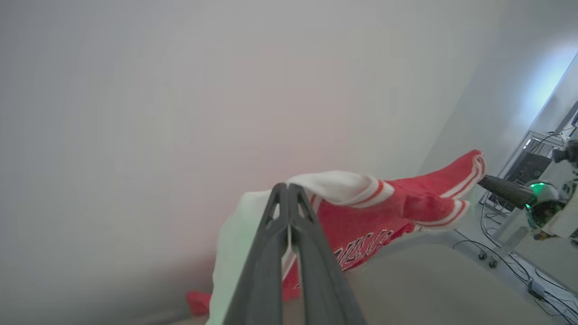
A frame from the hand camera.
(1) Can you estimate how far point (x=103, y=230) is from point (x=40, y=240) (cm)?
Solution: That's roughly 7.2 cm.
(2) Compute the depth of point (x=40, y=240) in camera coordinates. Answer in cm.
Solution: Close to 27.0 cm.
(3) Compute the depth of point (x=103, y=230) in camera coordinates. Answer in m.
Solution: Approximately 0.300 m.
